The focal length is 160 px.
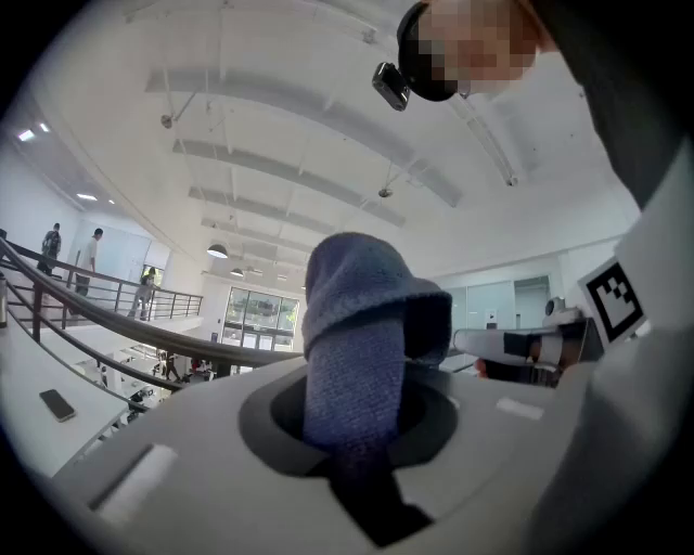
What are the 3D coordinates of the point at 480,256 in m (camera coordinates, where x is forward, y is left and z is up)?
(1.726, -1.702, 0.294)

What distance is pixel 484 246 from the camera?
169.5cm

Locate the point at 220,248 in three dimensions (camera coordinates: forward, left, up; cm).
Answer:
(240.4, 217.9, 53.4)

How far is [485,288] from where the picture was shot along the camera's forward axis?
2.713 meters

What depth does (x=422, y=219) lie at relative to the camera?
2637 millimetres

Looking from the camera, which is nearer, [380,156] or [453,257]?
[380,156]

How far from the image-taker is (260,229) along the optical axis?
143.57 inches

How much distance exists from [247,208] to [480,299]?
5.001 m

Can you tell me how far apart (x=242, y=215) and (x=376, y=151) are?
307.2 cm

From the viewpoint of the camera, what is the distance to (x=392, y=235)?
3.316m

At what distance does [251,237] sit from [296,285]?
229.3cm

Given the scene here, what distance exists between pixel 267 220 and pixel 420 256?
3.220 m

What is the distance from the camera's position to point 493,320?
2469 mm

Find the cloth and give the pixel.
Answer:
(363, 325)

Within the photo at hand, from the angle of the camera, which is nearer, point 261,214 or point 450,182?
point 450,182

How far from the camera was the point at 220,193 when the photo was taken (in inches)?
99.86

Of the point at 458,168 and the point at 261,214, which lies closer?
the point at 458,168

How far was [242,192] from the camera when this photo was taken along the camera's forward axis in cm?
253.0
